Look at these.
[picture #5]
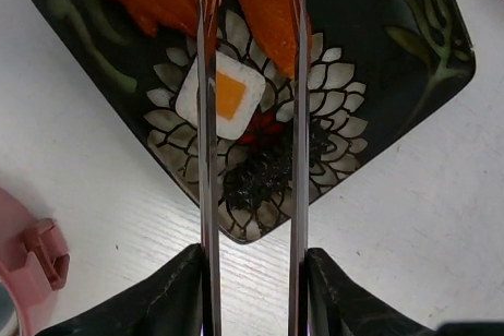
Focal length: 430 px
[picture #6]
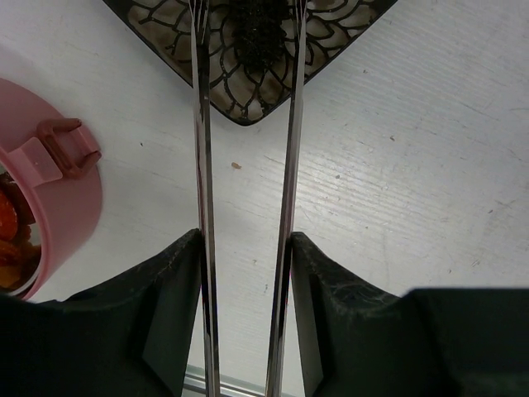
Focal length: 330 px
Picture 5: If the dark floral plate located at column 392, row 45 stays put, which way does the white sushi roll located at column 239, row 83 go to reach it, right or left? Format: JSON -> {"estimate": "right"}
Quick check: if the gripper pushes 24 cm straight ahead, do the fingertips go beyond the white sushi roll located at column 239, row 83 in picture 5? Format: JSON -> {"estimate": true}
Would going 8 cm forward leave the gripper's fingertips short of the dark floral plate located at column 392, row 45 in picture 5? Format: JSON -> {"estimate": true}
